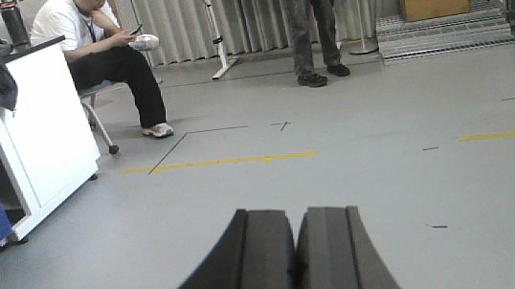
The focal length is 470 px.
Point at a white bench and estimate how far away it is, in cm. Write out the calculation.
Pixel: (38, 131)
Edge pixels: (29, 53), (60, 204)
Apparent size = sqrt((60 - 29)**2 + (204 - 53)**2) = 154 px
Real size ~ 70.6 cm
Distance = focal length * real size / apparent size = 470 * 70.6 / 154 = 215.5 cm
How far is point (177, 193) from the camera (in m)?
2.200
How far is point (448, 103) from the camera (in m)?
2.622
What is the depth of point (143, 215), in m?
2.069
